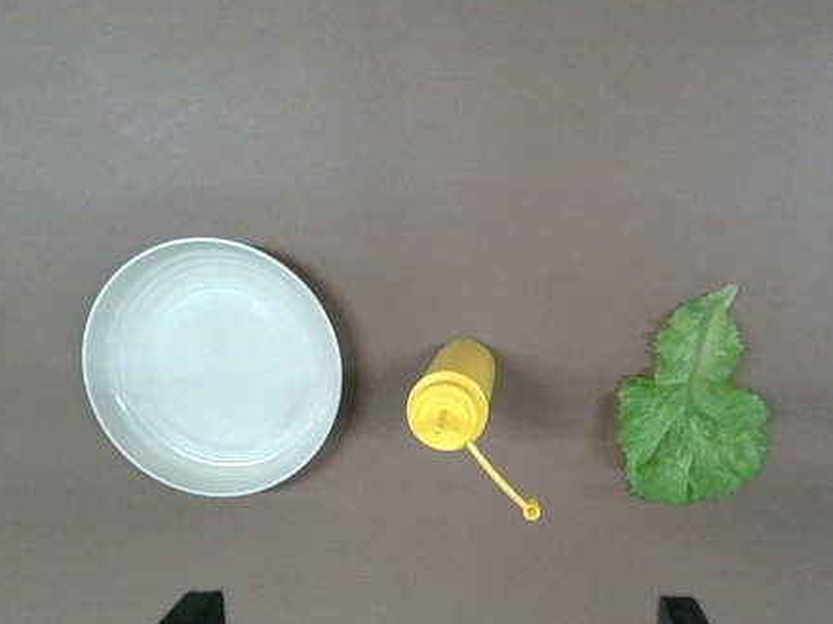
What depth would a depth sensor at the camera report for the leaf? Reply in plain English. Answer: About 54.8 centimetres from the camera.
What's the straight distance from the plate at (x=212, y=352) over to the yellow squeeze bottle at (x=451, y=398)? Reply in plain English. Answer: Around 24.7 centimetres.
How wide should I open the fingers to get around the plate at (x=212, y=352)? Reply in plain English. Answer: About 19.6 centimetres, judging by the image.
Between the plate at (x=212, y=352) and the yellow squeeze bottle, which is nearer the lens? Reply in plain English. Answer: The yellow squeeze bottle is closer.
